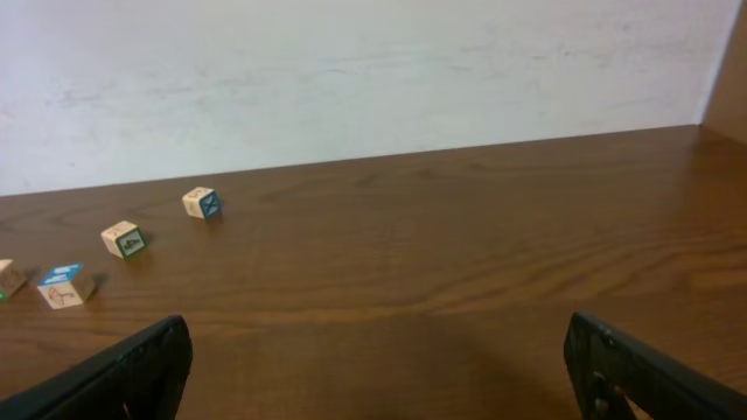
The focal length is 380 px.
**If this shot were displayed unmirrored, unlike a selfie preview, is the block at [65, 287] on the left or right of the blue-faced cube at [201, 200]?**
left

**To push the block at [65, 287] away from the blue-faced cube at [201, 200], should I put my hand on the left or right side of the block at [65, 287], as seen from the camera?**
right

